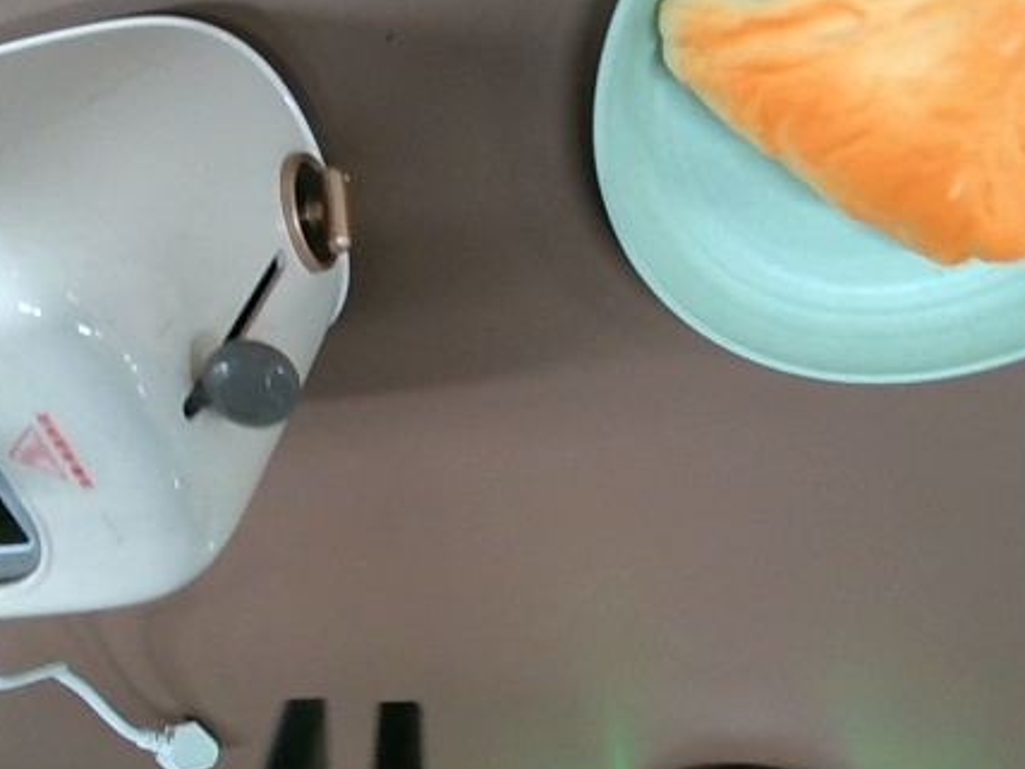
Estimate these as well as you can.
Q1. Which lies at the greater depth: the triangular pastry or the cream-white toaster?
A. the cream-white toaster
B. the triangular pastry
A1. B.

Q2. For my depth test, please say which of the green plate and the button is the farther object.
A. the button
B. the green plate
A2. B.

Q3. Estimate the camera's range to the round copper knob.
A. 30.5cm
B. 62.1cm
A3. A.

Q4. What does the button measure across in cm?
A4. 2.4cm

